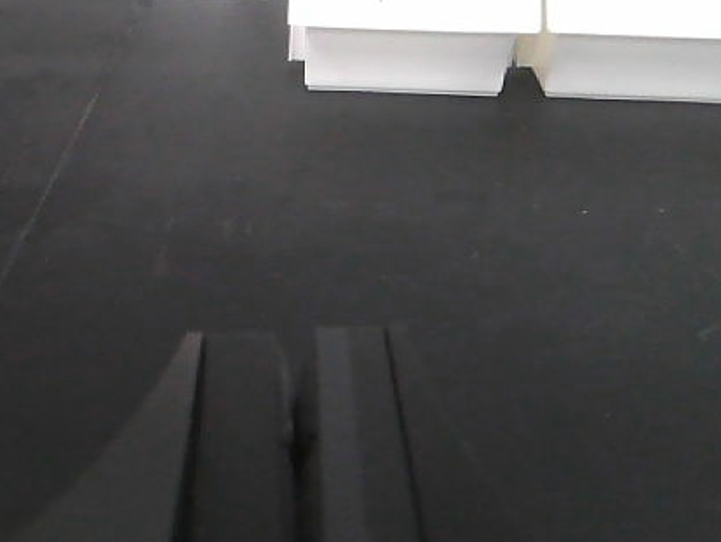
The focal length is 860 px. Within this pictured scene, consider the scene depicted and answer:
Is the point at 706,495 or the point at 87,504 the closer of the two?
the point at 87,504

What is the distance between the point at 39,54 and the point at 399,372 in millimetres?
551

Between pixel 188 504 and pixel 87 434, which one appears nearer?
pixel 188 504

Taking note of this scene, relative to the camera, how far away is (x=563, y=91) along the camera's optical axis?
1.846ft

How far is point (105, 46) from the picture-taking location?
23.46 inches

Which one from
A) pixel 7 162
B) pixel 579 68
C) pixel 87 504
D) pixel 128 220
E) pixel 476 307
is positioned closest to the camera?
pixel 87 504

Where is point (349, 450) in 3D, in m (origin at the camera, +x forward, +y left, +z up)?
(0.091, 0.001, -0.018)

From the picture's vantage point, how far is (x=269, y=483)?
8.8cm

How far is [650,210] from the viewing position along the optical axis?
18.26 inches

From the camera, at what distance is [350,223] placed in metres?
0.432

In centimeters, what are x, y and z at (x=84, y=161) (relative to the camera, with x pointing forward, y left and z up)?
(46.6, 15.3, 6.0)

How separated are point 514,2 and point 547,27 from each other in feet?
0.081

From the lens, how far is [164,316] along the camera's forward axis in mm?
367

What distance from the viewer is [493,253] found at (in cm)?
42.1

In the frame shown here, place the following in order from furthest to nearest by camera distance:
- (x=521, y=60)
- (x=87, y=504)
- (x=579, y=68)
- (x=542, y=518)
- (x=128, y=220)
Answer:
1. (x=521, y=60)
2. (x=579, y=68)
3. (x=128, y=220)
4. (x=542, y=518)
5. (x=87, y=504)

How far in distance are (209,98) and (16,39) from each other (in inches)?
6.81

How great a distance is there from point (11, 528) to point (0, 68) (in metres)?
0.371

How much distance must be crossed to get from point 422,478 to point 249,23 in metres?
0.601

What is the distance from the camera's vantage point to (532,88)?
57.7 centimetres

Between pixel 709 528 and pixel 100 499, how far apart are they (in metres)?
0.272

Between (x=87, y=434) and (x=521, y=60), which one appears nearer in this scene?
(x=87, y=434)

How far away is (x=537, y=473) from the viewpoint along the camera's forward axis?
1.039 ft

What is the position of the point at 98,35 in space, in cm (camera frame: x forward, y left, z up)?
(61.0, 19.3, 17.3)
